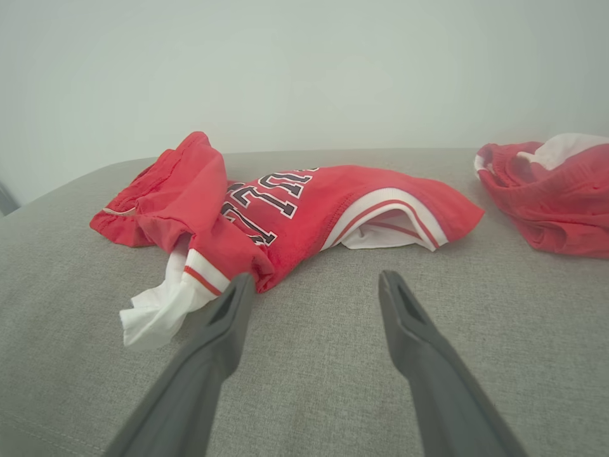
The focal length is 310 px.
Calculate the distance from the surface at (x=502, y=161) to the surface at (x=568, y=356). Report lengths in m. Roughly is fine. Around 0.19 meters, point to point.
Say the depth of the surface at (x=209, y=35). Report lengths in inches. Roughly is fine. 27 inches, roughly.
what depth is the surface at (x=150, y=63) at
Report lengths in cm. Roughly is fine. About 77 centimeters from the camera.
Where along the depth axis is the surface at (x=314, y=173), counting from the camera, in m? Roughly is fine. It's about 0.29 meters away.
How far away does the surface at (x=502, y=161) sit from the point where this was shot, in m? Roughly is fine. Estimated at 0.29 meters.
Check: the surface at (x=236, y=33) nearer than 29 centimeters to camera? No.
